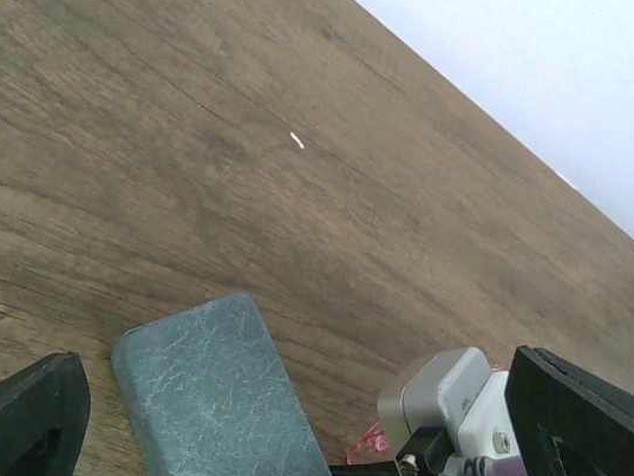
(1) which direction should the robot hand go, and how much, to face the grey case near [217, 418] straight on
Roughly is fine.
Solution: Left 1 inch, down 3 inches
